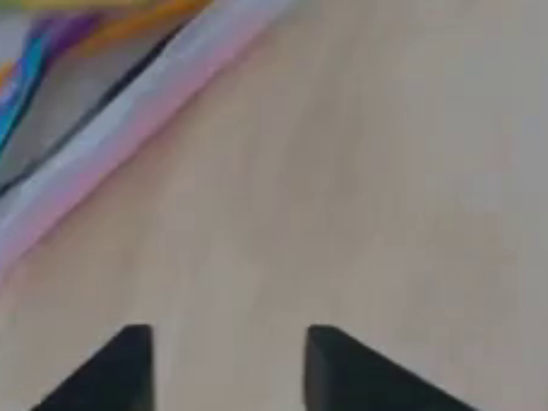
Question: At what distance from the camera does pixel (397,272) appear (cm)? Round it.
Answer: 25 cm

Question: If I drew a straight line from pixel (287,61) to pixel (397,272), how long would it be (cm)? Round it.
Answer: 9 cm

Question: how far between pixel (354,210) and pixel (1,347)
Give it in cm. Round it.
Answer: 14 cm

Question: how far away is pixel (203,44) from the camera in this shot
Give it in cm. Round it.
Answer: 27 cm

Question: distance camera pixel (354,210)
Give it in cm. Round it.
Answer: 27 cm

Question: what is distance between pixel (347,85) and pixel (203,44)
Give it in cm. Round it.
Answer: 5 cm

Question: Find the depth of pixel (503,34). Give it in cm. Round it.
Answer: 28 cm

